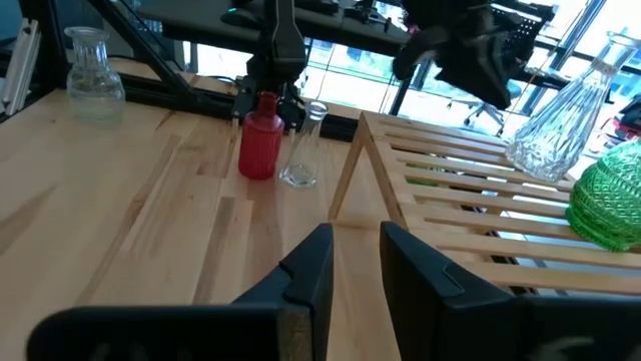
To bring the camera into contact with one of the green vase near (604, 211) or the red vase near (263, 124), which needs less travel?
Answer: the green vase
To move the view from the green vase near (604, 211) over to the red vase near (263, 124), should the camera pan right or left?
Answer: left
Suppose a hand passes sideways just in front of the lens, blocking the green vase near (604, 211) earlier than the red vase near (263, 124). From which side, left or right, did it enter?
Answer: right
